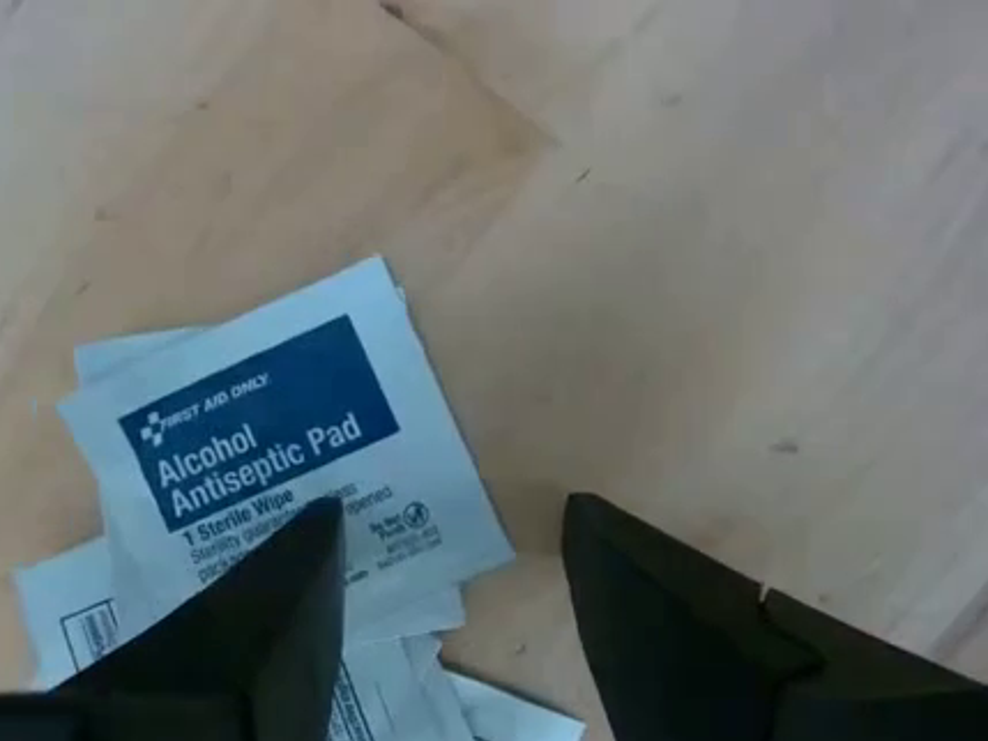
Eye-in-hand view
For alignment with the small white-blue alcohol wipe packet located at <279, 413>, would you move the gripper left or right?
Left
